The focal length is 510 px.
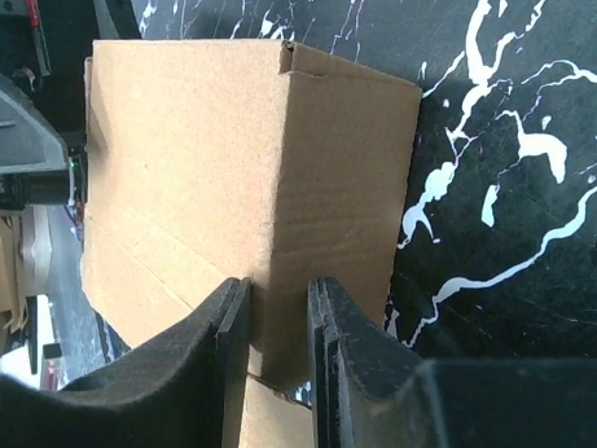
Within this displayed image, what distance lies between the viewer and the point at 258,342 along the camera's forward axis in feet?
0.47

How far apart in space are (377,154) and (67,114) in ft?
0.78

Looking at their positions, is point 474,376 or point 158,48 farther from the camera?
point 158,48

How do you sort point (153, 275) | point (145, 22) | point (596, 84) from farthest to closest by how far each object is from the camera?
point (145, 22) > point (153, 275) > point (596, 84)

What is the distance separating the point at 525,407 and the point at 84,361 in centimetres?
77.1

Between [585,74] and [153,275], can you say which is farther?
[153,275]

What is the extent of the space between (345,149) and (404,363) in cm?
7.5

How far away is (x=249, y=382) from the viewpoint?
0.15 meters

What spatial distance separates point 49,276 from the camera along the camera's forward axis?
102.8cm

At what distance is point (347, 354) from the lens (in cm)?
8.4

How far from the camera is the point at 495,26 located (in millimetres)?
133

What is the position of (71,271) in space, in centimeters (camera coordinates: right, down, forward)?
(-34.5, 7.2, 77.8)

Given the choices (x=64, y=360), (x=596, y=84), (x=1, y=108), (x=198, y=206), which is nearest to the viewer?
(x=596, y=84)

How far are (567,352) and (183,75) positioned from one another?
5.56 inches

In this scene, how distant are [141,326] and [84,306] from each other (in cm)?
53.1

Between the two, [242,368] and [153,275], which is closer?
[242,368]

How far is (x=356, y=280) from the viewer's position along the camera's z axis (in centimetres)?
15.9

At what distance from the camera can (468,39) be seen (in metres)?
0.14

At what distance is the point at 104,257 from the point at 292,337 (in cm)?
13.7

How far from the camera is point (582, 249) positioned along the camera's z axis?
116 millimetres

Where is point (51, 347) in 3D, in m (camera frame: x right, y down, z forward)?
(-0.463, 0.232, 0.954)

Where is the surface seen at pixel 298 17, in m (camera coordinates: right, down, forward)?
(0.000, -0.086, 0.213)

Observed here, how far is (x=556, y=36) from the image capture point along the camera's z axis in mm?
119
